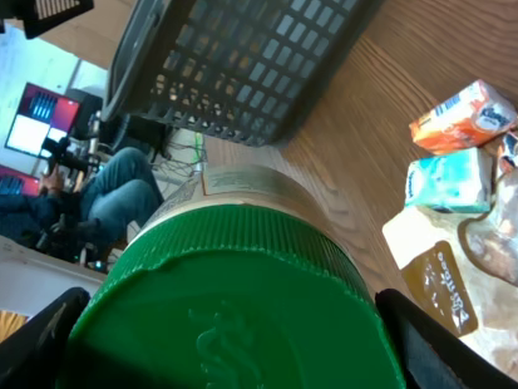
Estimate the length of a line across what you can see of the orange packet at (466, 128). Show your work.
Physical size ≈ 5.0 cm
Endpoints: (447, 100), (477, 145)
Size in pixels = sqrt((477 - 447)^2 + (145 - 100)^2) = 54 px
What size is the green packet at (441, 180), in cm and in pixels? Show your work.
Physical size ≈ 7.3 cm
Endpoints: (407, 180), (491, 180)
Size in pixels = 491 - 407 = 84 px
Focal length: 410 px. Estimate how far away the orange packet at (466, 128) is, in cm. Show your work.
Distance from the camera = focal length * physical size / size in pixels = 410 * 5.0 / 54 = 38.0 cm
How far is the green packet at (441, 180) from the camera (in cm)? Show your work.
Distance from the camera = focal length * physical size / size in pixels = 410 * 7.3 / 84 = 35.6 cm
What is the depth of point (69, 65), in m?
3.764
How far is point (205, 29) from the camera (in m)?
0.506
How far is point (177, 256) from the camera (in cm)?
6.8
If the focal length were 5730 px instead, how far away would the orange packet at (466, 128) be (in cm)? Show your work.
Distance from the camera = focal length * physical size / size in pixels = 5730 * 5.0 / 54 = 530.6 cm
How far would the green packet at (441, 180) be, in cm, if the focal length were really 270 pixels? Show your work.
Distance from the camera = focal length * physical size / size in pixels = 270 * 7.3 / 84 = 23.5 cm
